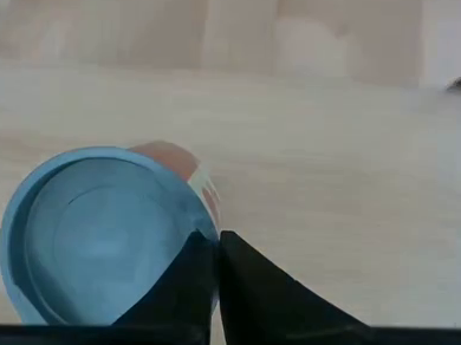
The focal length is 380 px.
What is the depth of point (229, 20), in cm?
25.3
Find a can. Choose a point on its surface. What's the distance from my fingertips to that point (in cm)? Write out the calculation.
Where the fingertips would meet: pixel (211, 247), depth ≈ 11.0 cm
Can: pixel (108, 207), depth ≈ 11.7 cm
Ahead = object depth − fingertip depth = 11.7 − 11.0 = 0.7 cm
Right of the fingertips ≈ -3.1 cm
Down from the fingertips ≈ -1.1 cm
Distance = √(ahead² + right² + down²) = √(0.7² + (-3.1)² + (-1.1)²) = 3.4 cm
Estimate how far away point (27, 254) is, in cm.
12.0
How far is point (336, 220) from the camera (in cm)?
18.1
